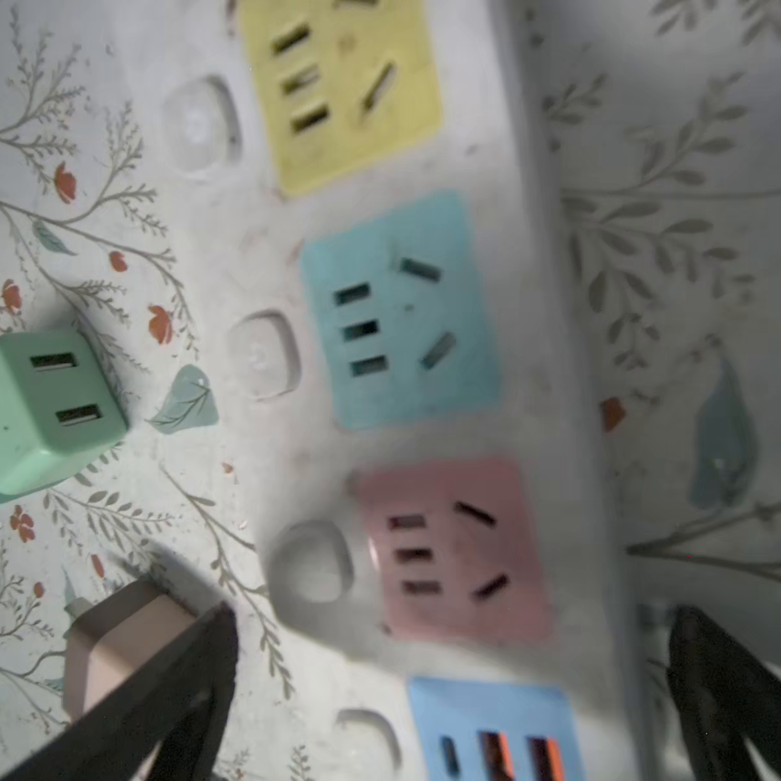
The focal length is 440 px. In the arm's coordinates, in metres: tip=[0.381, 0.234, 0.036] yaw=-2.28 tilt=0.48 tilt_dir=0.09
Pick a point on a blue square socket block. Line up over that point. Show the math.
Blue square socket block: at (392, 280)
Where the gripper would land: (448, 630)
Offset right in the picture: about -0.006 m
Offset up in the picture: about 0.069 m
Picture right, in the arm's axes = (cos(yaw), sin(yaw)) = (cos(-2.28), sin(-2.28)) = (-0.651, -0.759)
Picture up, in the arm's axes = (-sin(yaw), cos(yaw)) = (0.759, -0.651)
Move = offset right * picture right + offset up * picture up = -0.006 * (-0.651, -0.759) + 0.069 * (0.759, -0.651) = (0.056, -0.040) m
Goal = tip + move = (0.381, 0.234) + (0.056, -0.040) = (0.437, 0.194) m
Length of the move = sqrt(0.056^2 + (-0.040)^2) = 0.069 m
Already lined up (within 0.02 m)? 0.069 >= 0.02, so no
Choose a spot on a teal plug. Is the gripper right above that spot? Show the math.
Teal plug: at (28, 411)
Where the gripper would land: (448, 630)
Offset right in the picture: about -0.135 m
Offset up in the picture: about 0.036 m
Picture right, in the arm's axes = (cos(yaw), sin(yaw)) = (cos(-2.28), sin(-2.28)) = (-0.651, -0.759)
Picture up, in the arm's axes = (-sin(yaw), cos(yaw)) = (0.759, -0.651)
Move = offset right * picture right + offset up * picture up = -0.135 * (-0.651, -0.759) + 0.036 * (0.759, -0.651) = (0.115, 0.079) m
Goal = tip + move = (0.381, 0.234) + (0.115, 0.079) = (0.496, 0.313) m
Length of the move = sqrt(0.115^2 + 0.079^2) = 0.140 m
Lined up (within 0.02 m)? 0.140 >= 0.02, so no
